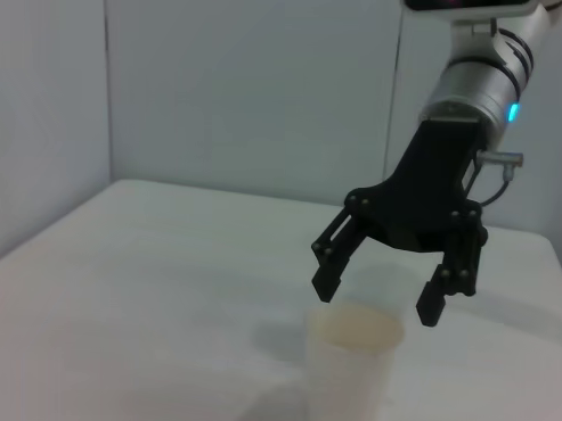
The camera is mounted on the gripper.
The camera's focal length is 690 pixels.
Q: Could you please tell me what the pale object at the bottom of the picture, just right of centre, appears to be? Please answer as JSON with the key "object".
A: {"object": "whitish cup"}
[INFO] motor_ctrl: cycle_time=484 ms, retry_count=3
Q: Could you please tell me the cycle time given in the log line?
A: The cycle time in the log line is 484 ms.
Q: What is the depth value of point [115, 65]?
A: Around 888 mm.
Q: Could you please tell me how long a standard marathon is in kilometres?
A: A standard marathon is 42.195 kilometres long.
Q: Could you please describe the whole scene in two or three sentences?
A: A robot arm with a black two-fingered gripper reaches down from the upper right over a white surface. Below the gripper stands a pale, whitish cylindrical object that looks like a cup. Plain, light grey panels form the background.
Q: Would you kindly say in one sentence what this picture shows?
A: The picture shows a black robotic gripper positioned above a pale cup-like object on a white surface.
Q: Guess how far the cup at [351, 369] is from the lens.
A: Around 460 mm.
